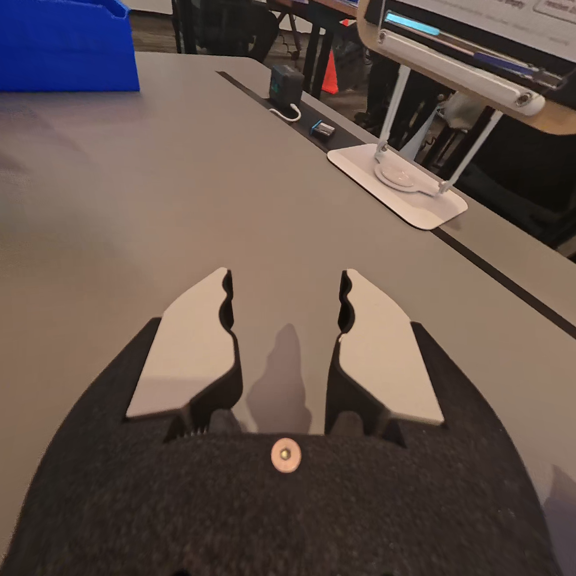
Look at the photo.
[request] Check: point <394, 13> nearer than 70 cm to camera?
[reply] yes
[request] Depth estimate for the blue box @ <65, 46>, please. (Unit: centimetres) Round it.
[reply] 35 cm
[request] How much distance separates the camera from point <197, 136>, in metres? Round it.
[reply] 0.39 m
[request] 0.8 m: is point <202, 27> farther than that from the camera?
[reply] yes
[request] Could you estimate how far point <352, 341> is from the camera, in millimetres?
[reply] 81 mm
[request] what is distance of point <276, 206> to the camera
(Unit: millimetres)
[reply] 321 mm
